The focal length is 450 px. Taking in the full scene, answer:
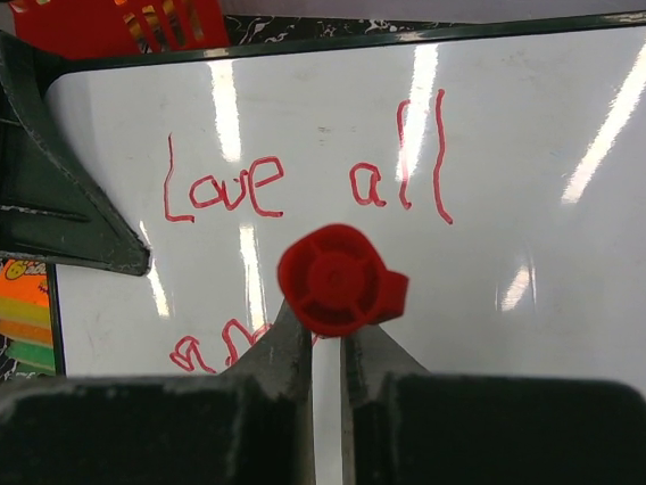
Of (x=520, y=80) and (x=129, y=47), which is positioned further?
(x=129, y=47)

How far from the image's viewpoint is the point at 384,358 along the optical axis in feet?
0.28

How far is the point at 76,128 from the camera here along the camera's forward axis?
0.813 ft

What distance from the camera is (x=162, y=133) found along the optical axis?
246 mm

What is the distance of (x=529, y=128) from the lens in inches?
8.60

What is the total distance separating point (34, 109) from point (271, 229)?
12.6 centimetres

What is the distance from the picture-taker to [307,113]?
23.6 centimetres

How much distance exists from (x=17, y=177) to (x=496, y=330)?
252 mm

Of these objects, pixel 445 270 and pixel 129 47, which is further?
pixel 129 47

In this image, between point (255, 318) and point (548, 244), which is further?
point (255, 318)

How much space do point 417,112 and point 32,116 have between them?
0.19 m

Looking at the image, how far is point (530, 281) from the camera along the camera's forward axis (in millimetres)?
223

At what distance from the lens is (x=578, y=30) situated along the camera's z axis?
0.690ft

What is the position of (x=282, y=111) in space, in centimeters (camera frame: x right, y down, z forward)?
(-2.1, -7.0, 23.8)

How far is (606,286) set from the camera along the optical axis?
8.51 inches

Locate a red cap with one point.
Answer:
(337, 279)

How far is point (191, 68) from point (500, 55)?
0.16m

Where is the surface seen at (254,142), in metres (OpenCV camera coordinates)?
(-0.037, -0.053, 0.240)
